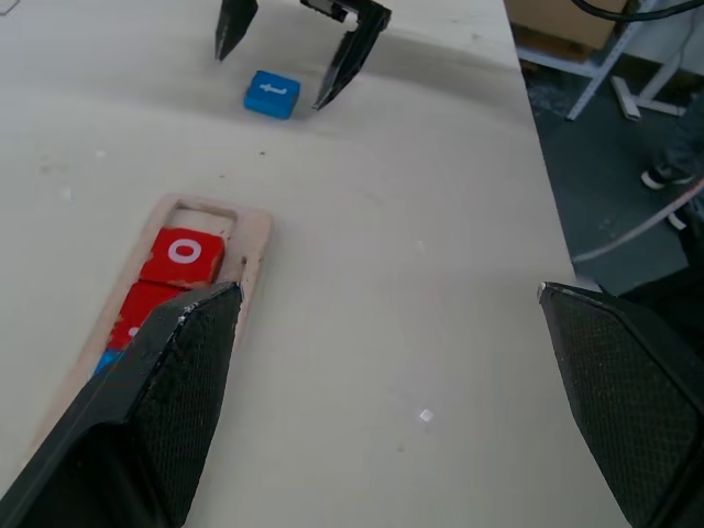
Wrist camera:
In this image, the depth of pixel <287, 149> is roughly 0.258m.
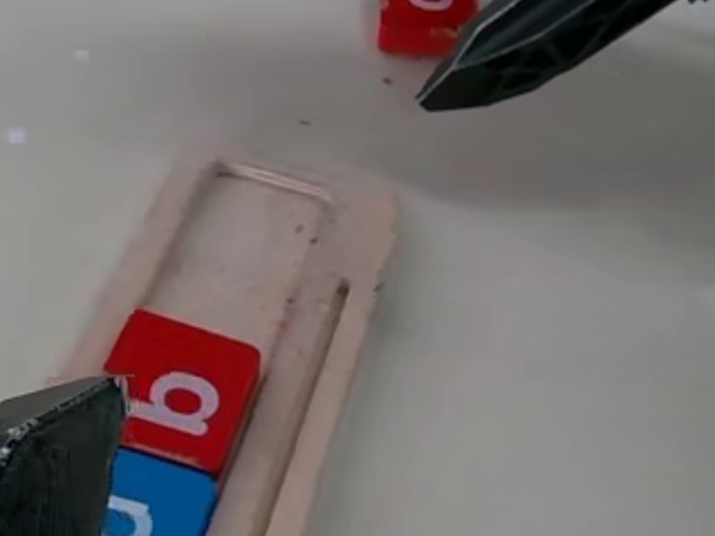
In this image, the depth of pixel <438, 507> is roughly 0.182m.
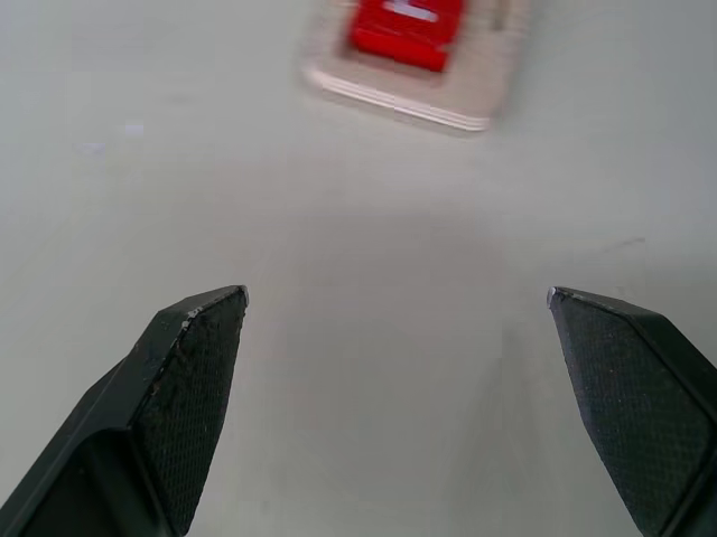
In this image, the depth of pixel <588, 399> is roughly 0.085m.
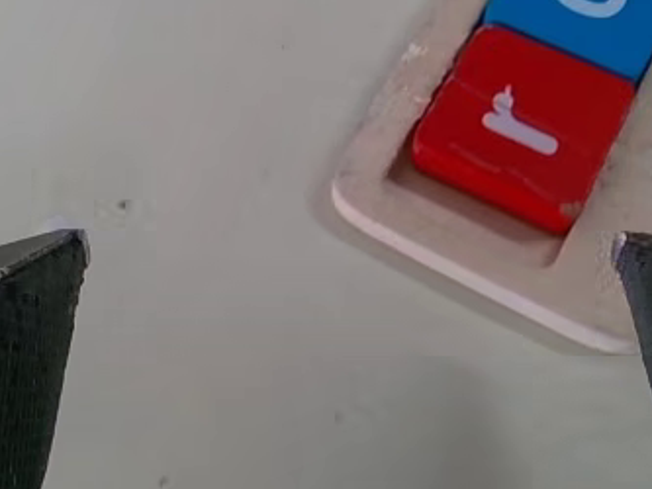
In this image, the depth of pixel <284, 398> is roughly 0.127m.
